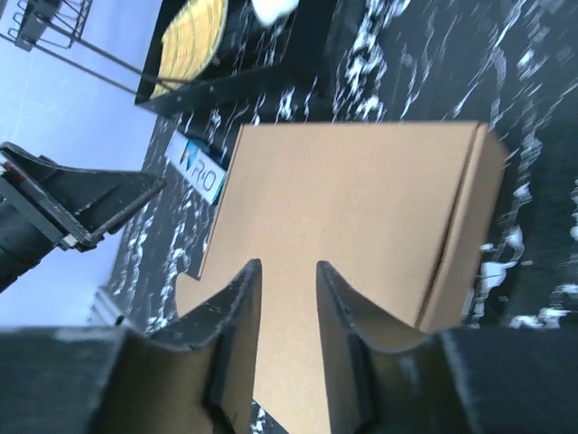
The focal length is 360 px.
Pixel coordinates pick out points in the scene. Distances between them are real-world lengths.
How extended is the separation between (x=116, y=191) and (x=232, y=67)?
336 millimetres

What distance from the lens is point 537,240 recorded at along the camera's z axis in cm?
23.8

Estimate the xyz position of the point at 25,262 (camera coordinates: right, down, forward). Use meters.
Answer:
(-0.232, 0.036, 0.304)

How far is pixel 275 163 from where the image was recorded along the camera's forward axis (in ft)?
1.136

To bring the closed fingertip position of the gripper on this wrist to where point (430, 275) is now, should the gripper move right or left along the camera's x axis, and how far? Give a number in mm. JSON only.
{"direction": "right", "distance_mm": 88}

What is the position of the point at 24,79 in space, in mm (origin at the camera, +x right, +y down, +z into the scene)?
(-461, -244, 603)

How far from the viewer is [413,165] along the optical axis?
244 mm

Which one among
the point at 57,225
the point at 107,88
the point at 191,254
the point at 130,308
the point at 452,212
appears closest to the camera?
the point at 452,212

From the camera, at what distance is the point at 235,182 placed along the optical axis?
1.273 feet

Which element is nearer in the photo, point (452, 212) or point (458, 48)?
point (452, 212)

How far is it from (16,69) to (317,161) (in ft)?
1.982

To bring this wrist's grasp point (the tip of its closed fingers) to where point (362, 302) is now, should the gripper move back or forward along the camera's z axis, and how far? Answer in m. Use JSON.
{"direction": "back", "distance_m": 0.053}

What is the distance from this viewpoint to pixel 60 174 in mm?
293

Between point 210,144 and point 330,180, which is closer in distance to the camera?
point 330,180

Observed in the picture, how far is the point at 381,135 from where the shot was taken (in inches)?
10.51

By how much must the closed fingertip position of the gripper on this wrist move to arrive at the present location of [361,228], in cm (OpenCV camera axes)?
(5.3, -1.4, 11.3)

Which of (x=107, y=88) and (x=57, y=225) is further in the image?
(x=107, y=88)

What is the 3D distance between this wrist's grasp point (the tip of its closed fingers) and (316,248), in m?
0.141

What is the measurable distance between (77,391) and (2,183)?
32.5cm

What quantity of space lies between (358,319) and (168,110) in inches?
23.95

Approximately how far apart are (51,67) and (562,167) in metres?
0.762

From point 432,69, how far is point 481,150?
0.138 m

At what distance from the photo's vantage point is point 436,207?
0.745ft

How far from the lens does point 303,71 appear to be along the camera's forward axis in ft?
1.227

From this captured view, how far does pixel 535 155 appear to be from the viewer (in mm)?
249

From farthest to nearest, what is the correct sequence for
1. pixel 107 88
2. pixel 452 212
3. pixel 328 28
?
pixel 107 88 → pixel 328 28 → pixel 452 212

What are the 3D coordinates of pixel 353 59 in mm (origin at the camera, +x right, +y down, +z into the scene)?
(67, -177, 387)
